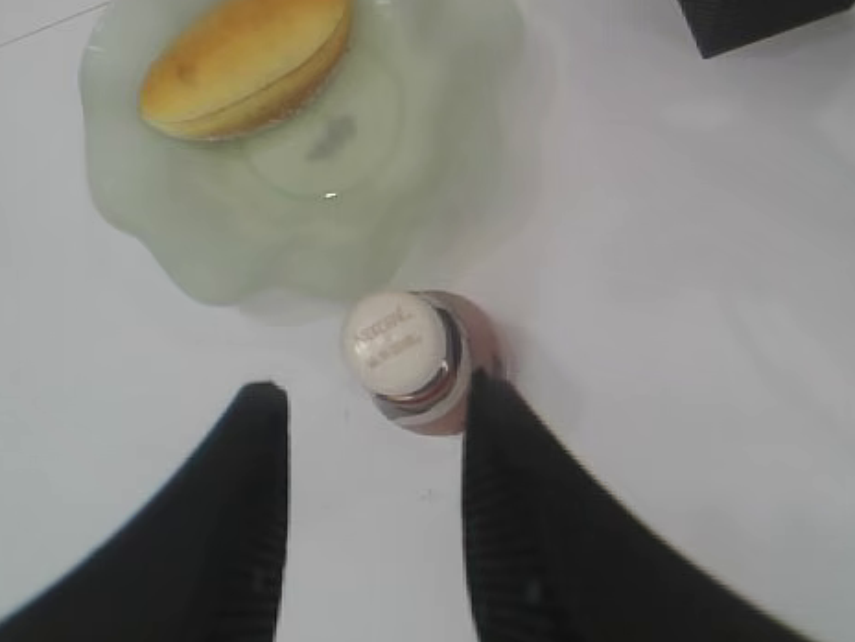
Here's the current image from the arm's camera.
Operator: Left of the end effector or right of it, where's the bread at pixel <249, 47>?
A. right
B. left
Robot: B
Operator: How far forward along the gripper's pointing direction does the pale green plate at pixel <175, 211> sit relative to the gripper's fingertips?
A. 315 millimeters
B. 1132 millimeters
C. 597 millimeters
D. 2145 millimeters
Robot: A
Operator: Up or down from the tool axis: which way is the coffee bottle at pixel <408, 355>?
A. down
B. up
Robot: A
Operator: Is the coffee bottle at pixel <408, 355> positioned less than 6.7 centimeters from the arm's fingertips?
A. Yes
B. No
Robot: B
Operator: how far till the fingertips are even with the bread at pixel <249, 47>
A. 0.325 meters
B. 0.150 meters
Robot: A
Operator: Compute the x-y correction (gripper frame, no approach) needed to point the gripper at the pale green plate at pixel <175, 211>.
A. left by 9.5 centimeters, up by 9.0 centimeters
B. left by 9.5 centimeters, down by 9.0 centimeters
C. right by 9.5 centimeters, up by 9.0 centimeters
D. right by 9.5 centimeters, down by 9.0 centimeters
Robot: B
